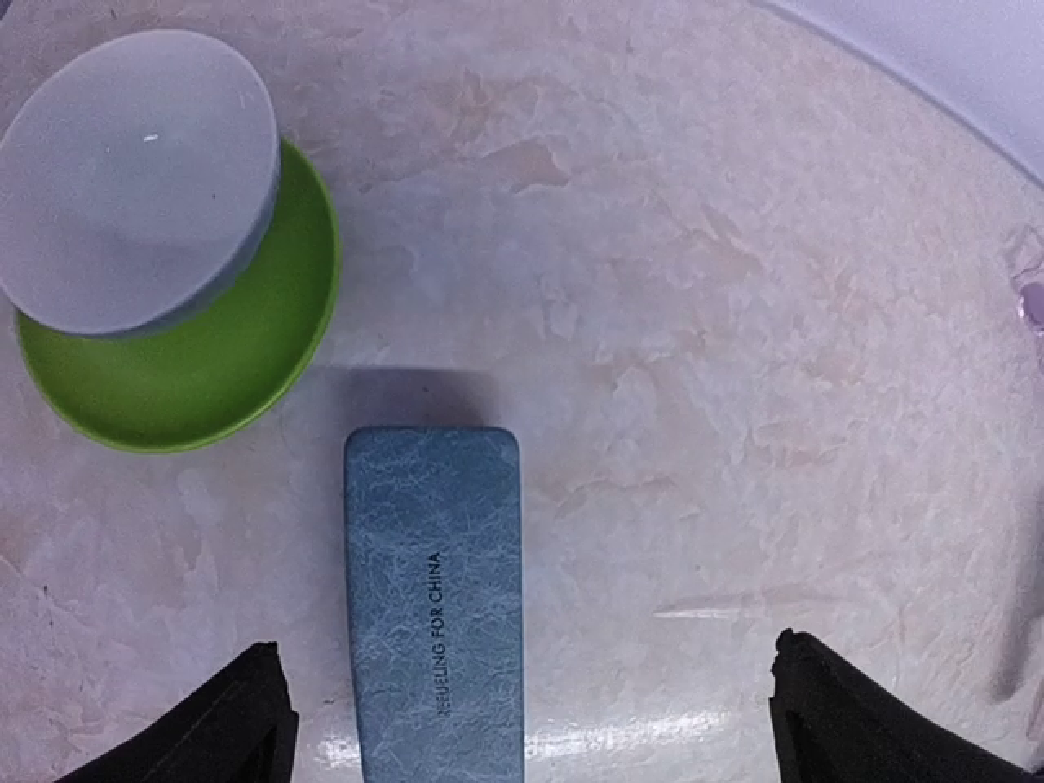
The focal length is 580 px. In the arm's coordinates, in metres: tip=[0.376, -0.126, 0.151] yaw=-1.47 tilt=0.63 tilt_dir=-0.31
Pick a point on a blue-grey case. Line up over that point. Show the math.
Blue-grey case: at (433, 513)
Going straight down, the gripper lands at: (442, 566)
Offset right in the image ~ -0.003 m
Offset up in the image ~ 0.020 m
Image right, in the arm's axes = (cos(yaw), sin(yaw)) = (cos(-1.47), sin(-1.47)) = (0.101, -0.995)
Image up, in the arm's axes = (-sin(yaw), cos(yaw)) = (0.995, 0.101)
Move = offset right * image right + offset up * image up = -0.003 * (0.101, -0.995) + 0.020 * (0.995, 0.101) = (0.020, 0.005) m
Goal = tip + move = (0.376, -0.126) + (0.020, 0.005) = (0.396, -0.121) m
Distance to move = sqrt(0.020**2 + 0.005**2) = 0.021 m
Lined up already (within 0.02 m)? 0.021 >= 0.02, so no
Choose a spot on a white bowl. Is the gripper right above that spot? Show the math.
White bowl: at (139, 162)
Going straight down, the gripper lands at: (442, 566)
Offset right in the image ~ -0.114 m
Offset up in the image ~ 0.141 m
Image right, in the arm's axes = (cos(yaw), sin(yaw)) = (cos(-1.47), sin(-1.47)) = (0.101, -0.995)
Image up, in the arm's axes = (-sin(yaw), cos(yaw)) = (0.995, 0.101)
Move = offset right * image right + offset up * image up = -0.114 * (0.101, -0.995) + 0.141 * (0.995, 0.101) = (0.129, 0.128) m
Goal = tip + move = (0.376, -0.126) + (0.129, 0.128) = (0.505, 0.002) m
Distance to move = sqrt(0.129**2 + 0.128**2) = 0.182 m
Lined up (within 0.02 m)? 0.182 >= 0.02, so no
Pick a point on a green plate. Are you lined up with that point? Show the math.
Green plate: at (175, 390)
Going straight down, the gripper lands at: (442, 566)
Offset right in the image ~ -0.109 m
Offset up in the image ~ 0.067 m
Image right, in the arm's axes = (cos(yaw), sin(yaw)) = (cos(-1.47), sin(-1.47)) = (0.101, -0.995)
Image up, in the arm's axes = (-sin(yaw), cos(yaw)) = (0.995, 0.101)
Move = offset right * image right + offset up * image up = -0.109 * (0.101, -0.995) + 0.067 * (0.995, 0.101) = (0.056, 0.115) m
Goal = tip + move = (0.376, -0.126) + (0.056, 0.115) = (0.432, -0.011) m
Distance to move = sqrt(0.056**2 + 0.115**2) = 0.128 m
Lined up (within 0.02 m)? 0.128 >= 0.02, so no
